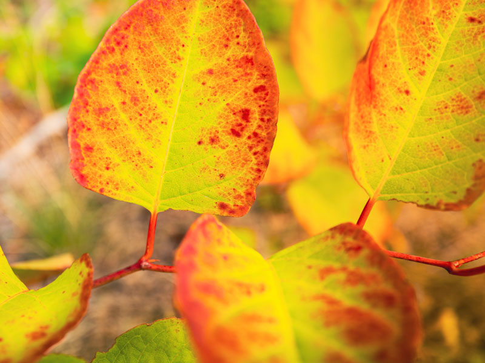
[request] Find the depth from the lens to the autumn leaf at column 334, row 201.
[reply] 0.294 m
